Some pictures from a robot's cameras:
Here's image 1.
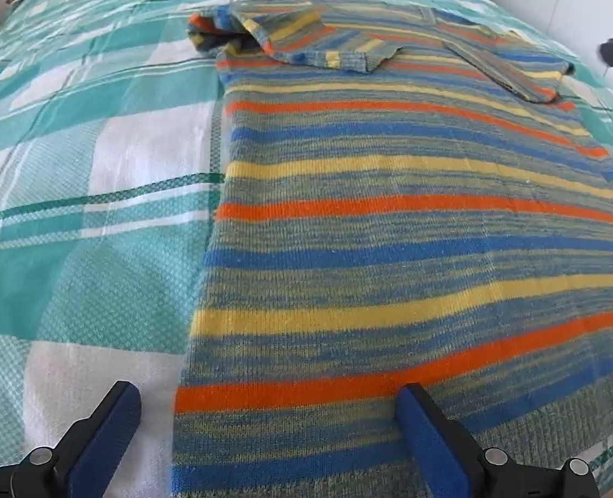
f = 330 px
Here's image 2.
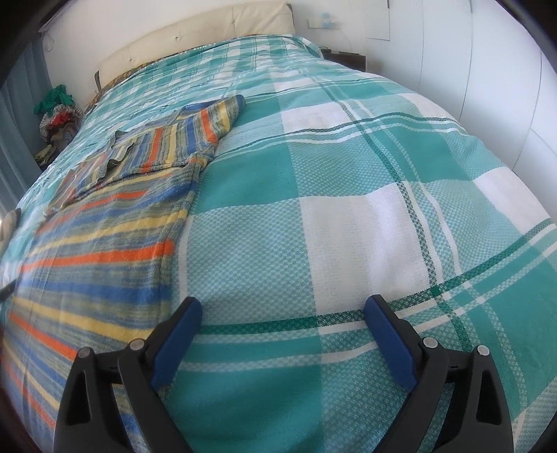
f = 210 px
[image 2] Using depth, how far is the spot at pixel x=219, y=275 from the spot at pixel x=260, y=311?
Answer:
3.0 cm
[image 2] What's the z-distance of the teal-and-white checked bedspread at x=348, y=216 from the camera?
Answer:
12.1 cm
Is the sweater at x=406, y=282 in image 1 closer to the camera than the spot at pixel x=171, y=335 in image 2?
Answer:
nope
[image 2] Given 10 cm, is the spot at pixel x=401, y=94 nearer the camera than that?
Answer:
nope
